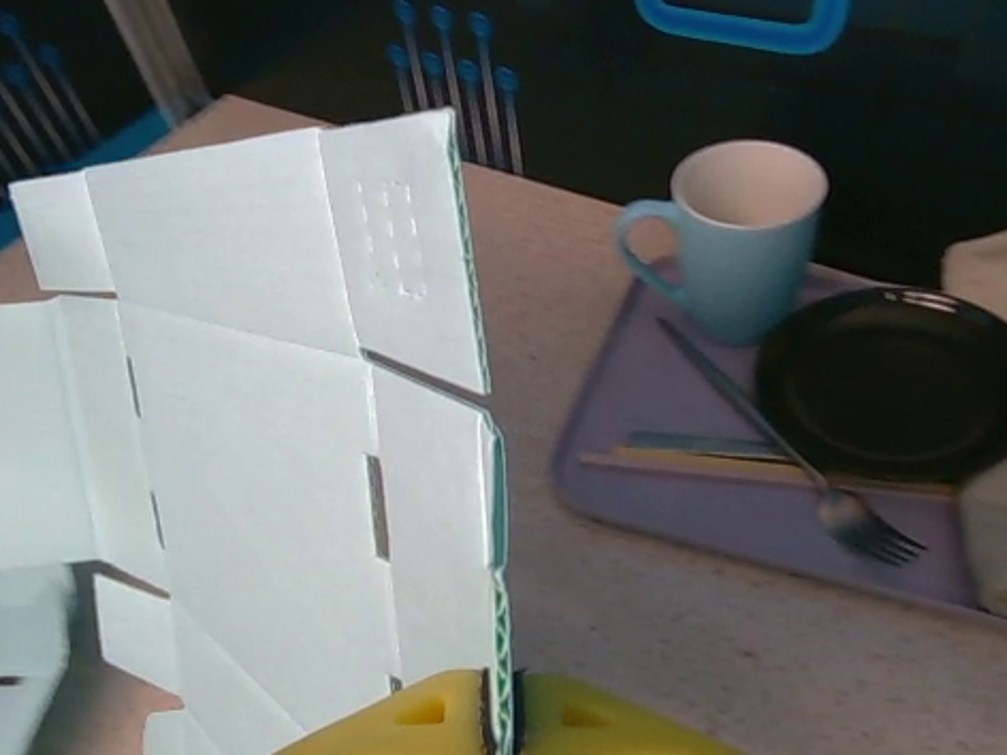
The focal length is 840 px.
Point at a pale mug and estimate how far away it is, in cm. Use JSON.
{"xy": [743, 207], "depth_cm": 49.9}
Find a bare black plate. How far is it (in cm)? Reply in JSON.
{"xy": [905, 384], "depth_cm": 47.5}
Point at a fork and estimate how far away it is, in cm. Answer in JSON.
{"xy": [852, 523], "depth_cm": 43.5}
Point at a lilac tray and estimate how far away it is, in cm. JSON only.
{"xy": [638, 384], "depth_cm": 52.2}
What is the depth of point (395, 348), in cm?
12.3
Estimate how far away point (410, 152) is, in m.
0.103
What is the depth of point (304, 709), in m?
0.196
